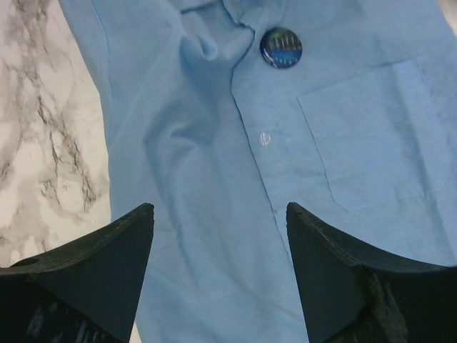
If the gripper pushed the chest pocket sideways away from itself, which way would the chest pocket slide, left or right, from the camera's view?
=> right
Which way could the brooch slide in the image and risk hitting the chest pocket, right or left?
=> right
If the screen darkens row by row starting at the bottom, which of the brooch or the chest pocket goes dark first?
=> the chest pocket
